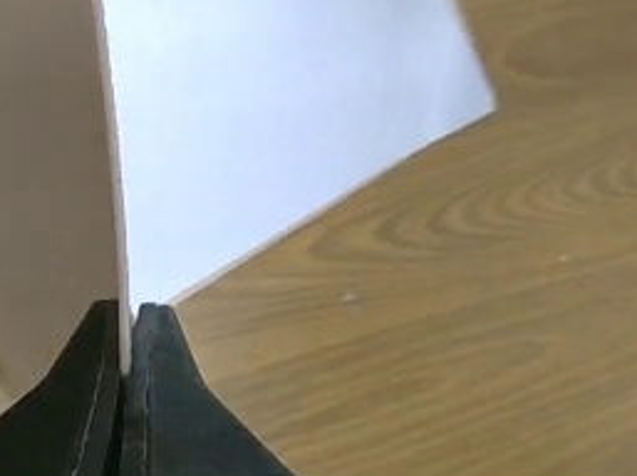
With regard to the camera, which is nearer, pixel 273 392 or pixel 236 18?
pixel 236 18

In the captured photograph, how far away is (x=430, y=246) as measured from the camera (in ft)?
1.49

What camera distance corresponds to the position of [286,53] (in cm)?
39.8

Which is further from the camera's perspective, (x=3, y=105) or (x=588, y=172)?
(x=588, y=172)

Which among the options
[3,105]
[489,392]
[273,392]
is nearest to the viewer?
[3,105]

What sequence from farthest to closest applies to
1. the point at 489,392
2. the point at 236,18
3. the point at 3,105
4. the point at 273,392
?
1. the point at 489,392
2. the point at 273,392
3. the point at 236,18
4. the point at 3,105

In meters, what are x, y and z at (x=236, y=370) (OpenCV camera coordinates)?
(-0.034, 0.054, 0.400)

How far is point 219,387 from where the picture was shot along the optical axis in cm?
39.7

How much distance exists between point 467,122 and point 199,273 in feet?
0.50

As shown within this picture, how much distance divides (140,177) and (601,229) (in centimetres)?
26.3

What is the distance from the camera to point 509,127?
18.72 inches

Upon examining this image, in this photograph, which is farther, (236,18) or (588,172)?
(588,172)

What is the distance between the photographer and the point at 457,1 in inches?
17.66

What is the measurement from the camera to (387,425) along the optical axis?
45.1 centimetres

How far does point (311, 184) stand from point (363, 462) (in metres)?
0.13

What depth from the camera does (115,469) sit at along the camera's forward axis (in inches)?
3.37

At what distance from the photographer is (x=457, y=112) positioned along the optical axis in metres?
0.45

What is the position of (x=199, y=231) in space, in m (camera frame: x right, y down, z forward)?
(-0.048, -0.003, 0.383)

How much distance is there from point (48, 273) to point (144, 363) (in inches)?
9.16

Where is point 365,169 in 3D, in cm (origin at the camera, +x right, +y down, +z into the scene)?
(1.9, -3.0, 42.7)

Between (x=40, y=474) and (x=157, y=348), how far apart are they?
0.04 metres

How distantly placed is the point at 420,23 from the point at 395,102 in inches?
1.48

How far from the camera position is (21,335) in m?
0.34
